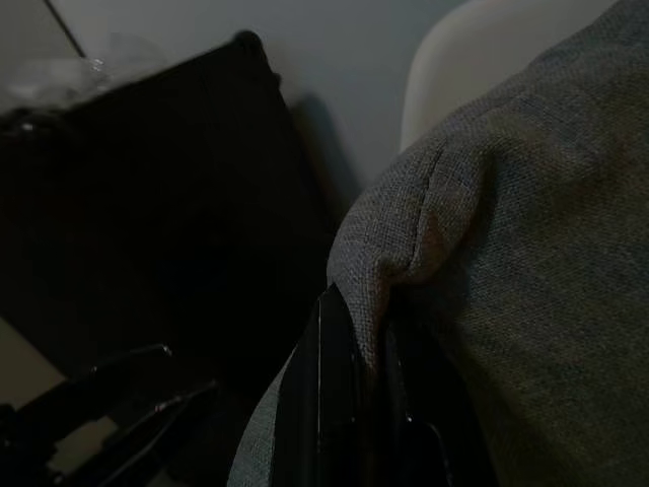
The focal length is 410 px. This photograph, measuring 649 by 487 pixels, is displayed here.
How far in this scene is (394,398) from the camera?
0.071 meters

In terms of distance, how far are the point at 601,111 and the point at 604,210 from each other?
0.94 inches

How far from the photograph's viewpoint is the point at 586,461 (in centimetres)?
8.8

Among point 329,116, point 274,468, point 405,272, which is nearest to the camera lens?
point 274,468

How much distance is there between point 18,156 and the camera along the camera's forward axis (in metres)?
0.321

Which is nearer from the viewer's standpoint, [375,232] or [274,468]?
[274,468]

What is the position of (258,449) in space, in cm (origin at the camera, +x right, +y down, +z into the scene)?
(-1.6, 5.1, 9.7)

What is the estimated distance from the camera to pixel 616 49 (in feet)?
0.350

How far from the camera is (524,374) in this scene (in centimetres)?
8.8

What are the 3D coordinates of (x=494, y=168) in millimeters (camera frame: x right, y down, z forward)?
(37, -15, 89)

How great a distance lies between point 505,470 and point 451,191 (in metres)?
0.061

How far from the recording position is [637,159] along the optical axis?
0.095 metres

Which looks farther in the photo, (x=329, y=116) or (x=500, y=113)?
(x=329, y=116)

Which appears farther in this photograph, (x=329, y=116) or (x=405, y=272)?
(x=329, y=116)

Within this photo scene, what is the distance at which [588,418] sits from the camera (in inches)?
3.46

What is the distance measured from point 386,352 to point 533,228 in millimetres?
44

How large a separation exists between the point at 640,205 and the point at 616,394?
1.69 inches

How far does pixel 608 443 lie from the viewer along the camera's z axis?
88mm

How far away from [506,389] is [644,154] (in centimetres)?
6.9

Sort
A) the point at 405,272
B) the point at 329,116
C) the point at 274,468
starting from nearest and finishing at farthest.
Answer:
the point at 274,468 → the point at 405,272 → the point at 329,116

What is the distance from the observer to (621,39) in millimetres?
109

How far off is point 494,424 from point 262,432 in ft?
0.177

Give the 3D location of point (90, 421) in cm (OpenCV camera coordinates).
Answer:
(-11.4, 8.9, 19.8)
